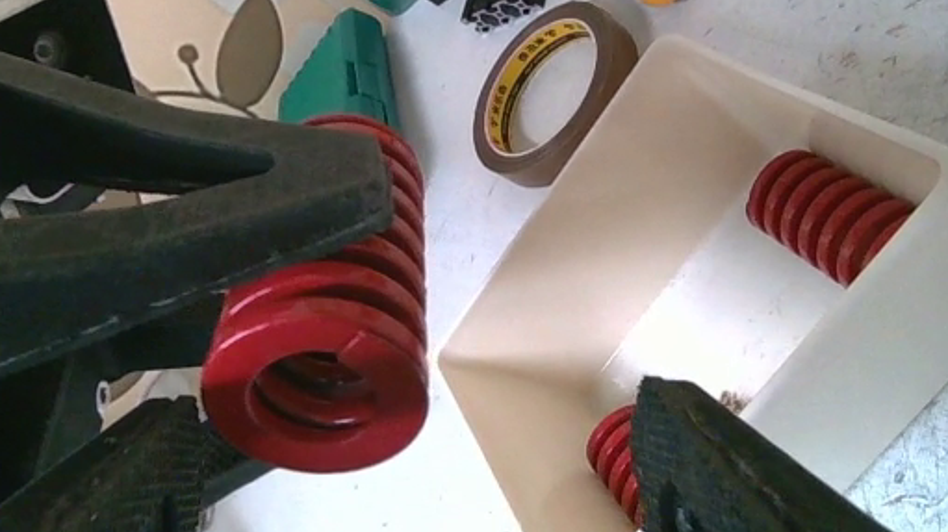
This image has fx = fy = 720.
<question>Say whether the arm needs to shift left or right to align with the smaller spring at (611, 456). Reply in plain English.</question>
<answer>Right, I think.</answer>
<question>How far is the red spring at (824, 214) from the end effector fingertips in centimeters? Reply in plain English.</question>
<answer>17.0 centimetres.</answer>
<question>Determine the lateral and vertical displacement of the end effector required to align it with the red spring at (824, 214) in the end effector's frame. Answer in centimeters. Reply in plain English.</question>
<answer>The gripper should go 12.2 centimetres right and 3.2 centimetres down.</answer>
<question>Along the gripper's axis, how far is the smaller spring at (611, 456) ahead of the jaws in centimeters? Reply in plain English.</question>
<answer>10.0 centimetres or so.</answer>
